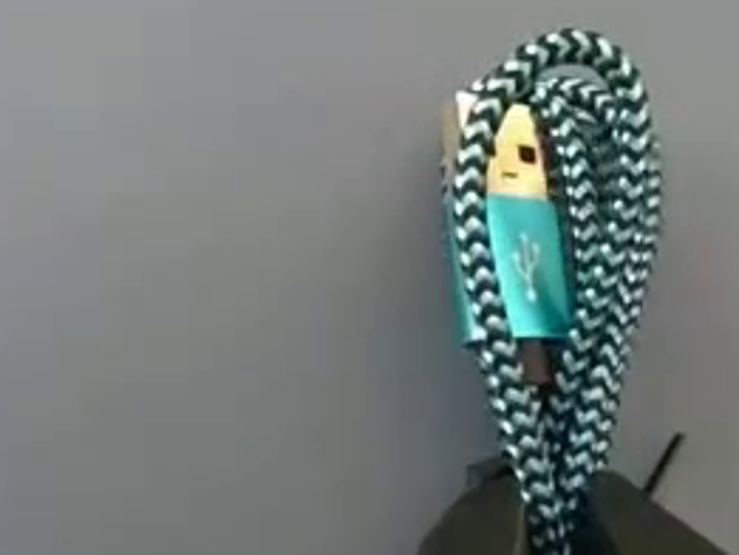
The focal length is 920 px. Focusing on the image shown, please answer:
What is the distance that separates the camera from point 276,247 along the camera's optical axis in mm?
104

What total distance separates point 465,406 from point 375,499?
0.048ft

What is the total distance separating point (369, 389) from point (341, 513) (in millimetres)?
14

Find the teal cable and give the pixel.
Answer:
[545,199]

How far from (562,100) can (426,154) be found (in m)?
0.017

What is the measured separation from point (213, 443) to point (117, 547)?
0.014m

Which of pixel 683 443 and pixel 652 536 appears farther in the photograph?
pixel 683 443

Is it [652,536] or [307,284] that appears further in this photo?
[307,284]

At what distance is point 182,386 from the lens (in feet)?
0.328

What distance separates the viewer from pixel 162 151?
10.5 cm

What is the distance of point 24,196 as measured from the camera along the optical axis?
4.03 inches

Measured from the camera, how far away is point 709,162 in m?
0.111

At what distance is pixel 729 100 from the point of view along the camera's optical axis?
0.370 ft

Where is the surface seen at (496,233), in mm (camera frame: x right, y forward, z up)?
(14, 96, 5)

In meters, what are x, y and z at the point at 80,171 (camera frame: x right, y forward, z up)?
(-0.031, 0.103, 0.011)

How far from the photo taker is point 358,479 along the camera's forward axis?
0.100m

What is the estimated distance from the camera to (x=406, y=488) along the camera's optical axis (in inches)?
3.96
